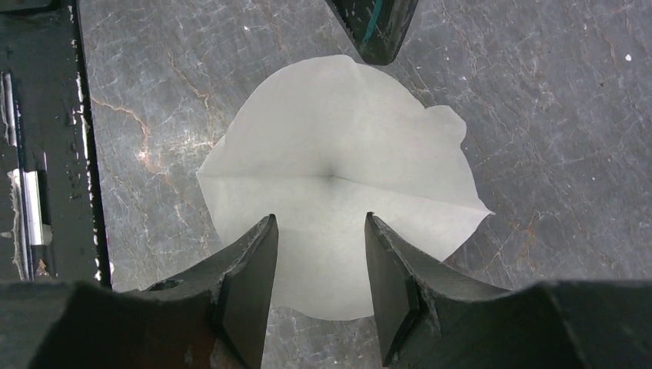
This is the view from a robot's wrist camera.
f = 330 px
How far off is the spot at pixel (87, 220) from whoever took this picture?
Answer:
31.0 cm
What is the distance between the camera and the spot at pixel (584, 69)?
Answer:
34.4 cm
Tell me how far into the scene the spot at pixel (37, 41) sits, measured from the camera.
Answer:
32.2 cm
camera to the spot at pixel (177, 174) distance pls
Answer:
31.7 cm
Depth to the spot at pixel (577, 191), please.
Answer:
33.2 cm
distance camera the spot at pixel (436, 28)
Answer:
34.1 cm
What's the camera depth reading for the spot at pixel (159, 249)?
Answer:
31.1 cm
